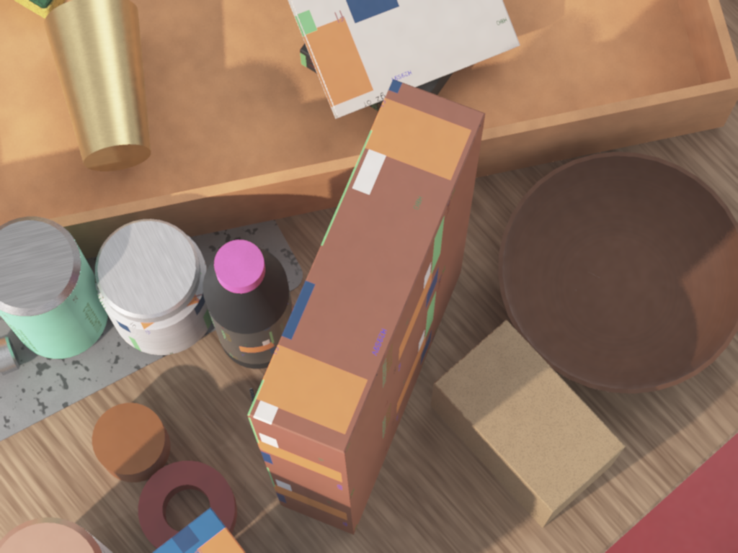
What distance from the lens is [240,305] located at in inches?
41.85

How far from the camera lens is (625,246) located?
3.968 feet

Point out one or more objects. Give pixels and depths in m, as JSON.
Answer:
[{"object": "bottle", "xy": [247, 302], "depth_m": 1.061}, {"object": "box", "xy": [525, 423], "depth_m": 1.106}]

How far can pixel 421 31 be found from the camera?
1.21 meters

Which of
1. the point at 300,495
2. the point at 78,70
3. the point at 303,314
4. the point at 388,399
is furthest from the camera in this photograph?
the point at 78,70

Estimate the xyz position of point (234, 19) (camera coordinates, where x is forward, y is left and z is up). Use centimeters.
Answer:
(126.0, 9.8, 18.8)

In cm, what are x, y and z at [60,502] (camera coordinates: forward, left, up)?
(116.6, 20.8, -15.3)

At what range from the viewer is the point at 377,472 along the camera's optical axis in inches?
45.33

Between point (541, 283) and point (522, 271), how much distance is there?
18 millimetres

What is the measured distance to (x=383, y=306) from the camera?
89.0cm

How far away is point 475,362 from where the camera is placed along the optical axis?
3.666 ft

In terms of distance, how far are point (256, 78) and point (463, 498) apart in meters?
0.34

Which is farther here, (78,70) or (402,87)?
(78,70)

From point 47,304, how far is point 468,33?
1.178ft

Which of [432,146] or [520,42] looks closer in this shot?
[432,146]

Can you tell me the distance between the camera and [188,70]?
1.25 m

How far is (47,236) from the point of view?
108.9 centimetres

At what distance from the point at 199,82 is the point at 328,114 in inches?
3.81
